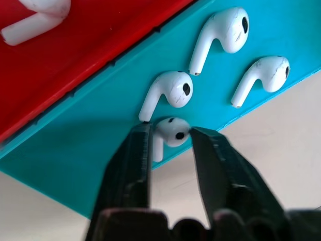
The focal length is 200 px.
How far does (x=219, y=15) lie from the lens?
0.259ft

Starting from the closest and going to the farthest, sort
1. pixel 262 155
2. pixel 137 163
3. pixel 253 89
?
pixel 137 163, pixel 253 89, pixel 262 155

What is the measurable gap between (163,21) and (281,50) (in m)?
0.07

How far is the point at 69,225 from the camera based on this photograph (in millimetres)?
138

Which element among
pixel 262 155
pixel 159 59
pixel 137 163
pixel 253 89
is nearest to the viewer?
pixel 137 163

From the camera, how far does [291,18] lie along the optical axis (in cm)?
9.1

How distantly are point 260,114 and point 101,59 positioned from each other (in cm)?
9.8

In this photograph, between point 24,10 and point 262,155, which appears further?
point 262,155

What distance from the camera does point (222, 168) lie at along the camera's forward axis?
0.218 feet

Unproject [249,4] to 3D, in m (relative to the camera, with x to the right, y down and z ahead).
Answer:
(0.036, -0.047, 0.083)

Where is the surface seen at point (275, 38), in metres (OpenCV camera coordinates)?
(0.053, -0.038, 0.094)

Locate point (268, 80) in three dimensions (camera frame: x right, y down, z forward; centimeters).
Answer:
(5.0, -1.9, 9.6)

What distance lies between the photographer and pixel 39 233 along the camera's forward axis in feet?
0.45

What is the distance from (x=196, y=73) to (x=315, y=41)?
6.3cm

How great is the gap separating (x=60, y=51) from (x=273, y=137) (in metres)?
0.13

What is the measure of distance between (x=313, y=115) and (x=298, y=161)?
0.140 ft

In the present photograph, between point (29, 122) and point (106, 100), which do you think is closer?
point (29, 122)

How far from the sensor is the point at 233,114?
115mm

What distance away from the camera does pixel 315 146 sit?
0.495 ft

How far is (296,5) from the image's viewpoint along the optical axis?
0.09 metres

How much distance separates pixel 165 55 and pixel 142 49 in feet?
0.07

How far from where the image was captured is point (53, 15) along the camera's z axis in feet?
0.24
